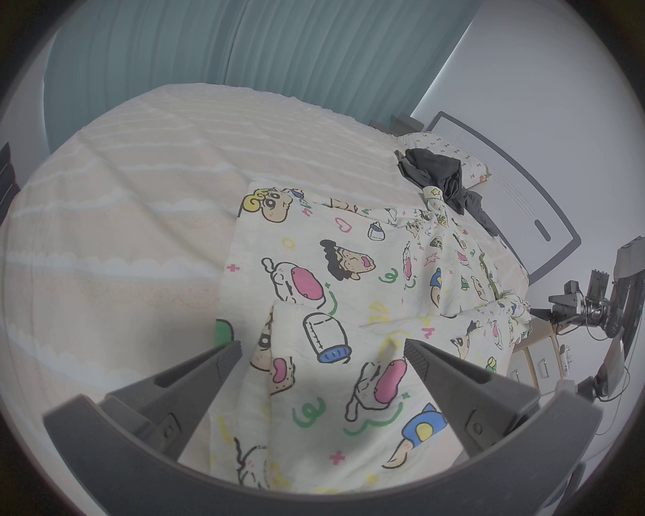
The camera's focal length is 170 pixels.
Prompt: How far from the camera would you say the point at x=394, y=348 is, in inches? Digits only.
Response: 4.1

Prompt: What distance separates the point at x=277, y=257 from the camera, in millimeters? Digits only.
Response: 130

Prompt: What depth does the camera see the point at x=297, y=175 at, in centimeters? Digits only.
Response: 23.4

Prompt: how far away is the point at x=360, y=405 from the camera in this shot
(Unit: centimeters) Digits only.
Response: 8.0

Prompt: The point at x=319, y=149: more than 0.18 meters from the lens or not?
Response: Yes.

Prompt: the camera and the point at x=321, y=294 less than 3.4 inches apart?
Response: No.

